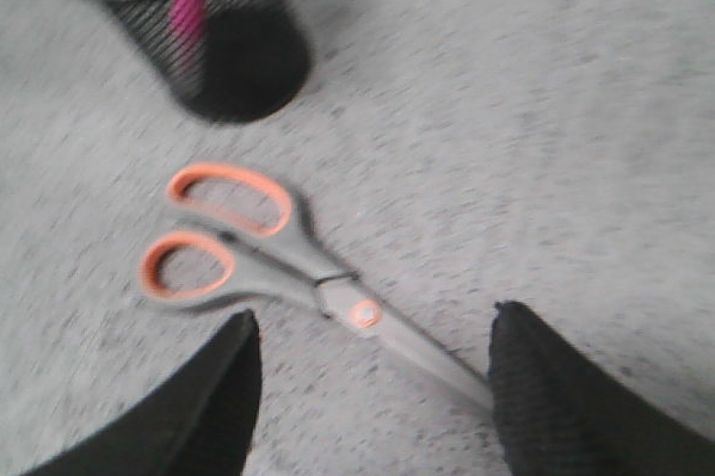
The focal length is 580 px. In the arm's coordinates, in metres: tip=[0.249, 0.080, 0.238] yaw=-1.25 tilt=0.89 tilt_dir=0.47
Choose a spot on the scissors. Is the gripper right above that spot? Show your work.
Scissors: at (276, 260)
Spot straight below the gripper: (442, 433)
Offset right in the picture ≈ -0.067 m
Offset up in the picture ≈ 0.073 m
Picture right, in the arm's axes = (cos(yaw), sin(yaw)) = (cos(-1.25), sin(-1.25)) = (0.315, -0.949)
Picture up, in the arm's axes = (-sin(yaw), cos(yaw)) = (0.949, 0.315)
Move = offset right × picture right + offset up × picture up = -0.067 × (0.315, -0.949) + 0.073 × (0.949, 0.315) = (0.048, 0.087) m
New position = tip + move = (0.249, 0.080) + (0.048, 0.087) = (0.297, 0.167) m
Length of the move = √(0.048² + 0.087²) = 0.099 m
Lined up (within 0.02 m)? 0.099 ≥ 0.02, so no
